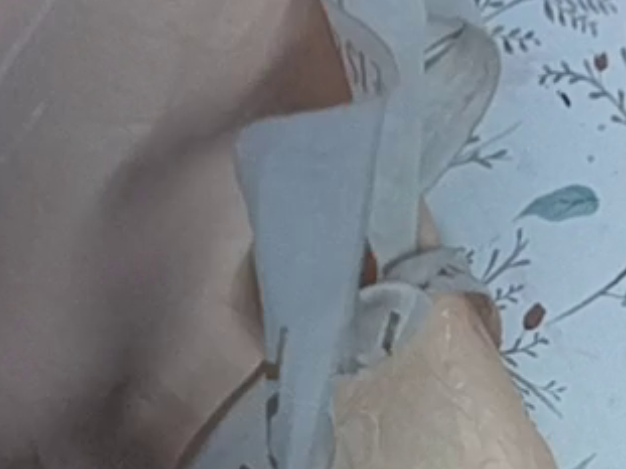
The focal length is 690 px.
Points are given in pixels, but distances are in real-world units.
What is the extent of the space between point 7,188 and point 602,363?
167mm

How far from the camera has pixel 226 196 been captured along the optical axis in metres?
0.161

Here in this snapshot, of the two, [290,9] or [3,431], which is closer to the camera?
[3,431]

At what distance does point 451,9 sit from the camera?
0.205 metres

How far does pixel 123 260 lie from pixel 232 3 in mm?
74

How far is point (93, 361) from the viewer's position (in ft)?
0.486

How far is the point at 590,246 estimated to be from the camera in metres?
0.194

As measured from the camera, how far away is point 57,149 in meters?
0.150

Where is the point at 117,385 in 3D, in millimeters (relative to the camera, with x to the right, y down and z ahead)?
(-44, 35, 149)

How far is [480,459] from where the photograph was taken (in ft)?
0.497

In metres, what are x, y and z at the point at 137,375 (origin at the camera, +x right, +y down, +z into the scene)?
(-0.039, 0.032, 0.150)

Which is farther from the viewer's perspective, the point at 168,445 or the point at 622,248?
the point at 622,248

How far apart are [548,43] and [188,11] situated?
115 millimetres

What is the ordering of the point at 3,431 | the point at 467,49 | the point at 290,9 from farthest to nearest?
the point at 467,49 > the point at 290,9 > the point at 3,431

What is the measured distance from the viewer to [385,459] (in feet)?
0.481

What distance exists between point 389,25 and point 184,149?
0.238ft

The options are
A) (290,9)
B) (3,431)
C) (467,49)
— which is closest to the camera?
(3,431)

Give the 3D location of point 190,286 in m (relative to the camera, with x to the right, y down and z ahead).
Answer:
(-0.028, 0.012, 0.155)

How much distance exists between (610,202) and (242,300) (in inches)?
4.61

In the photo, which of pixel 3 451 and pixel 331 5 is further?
pixel 331 5

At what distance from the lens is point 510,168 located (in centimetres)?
19.9

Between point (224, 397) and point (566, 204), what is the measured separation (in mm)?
115

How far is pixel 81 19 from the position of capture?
0.158 meters
